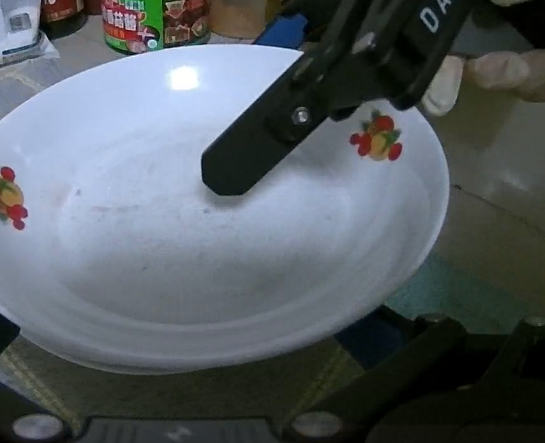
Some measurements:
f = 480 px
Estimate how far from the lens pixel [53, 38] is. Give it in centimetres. Roughly 37.5cm.
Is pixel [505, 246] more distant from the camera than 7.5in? Yes.
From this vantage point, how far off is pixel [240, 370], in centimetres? I'd say 19.0cm.
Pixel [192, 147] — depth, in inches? Roughly 8.0in from the viewpoint.
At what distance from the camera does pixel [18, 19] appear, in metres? Maybe 0.311m.
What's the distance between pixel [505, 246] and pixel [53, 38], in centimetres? About 40.0cm apart.
